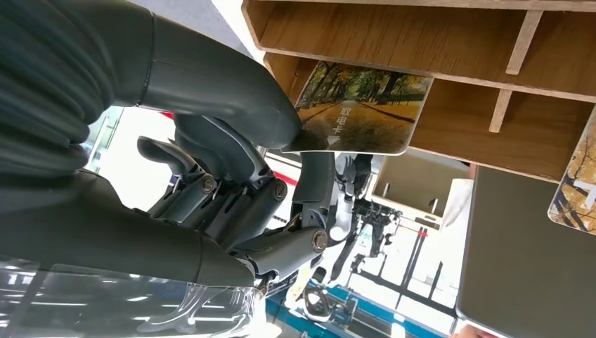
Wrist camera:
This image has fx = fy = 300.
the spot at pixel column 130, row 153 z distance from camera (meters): 3.09
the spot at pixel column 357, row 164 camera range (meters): 2.07
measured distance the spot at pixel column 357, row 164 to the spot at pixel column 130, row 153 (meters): 2.36
